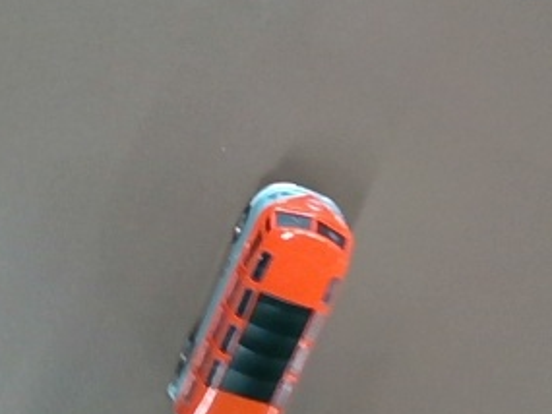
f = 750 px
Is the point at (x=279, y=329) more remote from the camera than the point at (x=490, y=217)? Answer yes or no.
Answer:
no
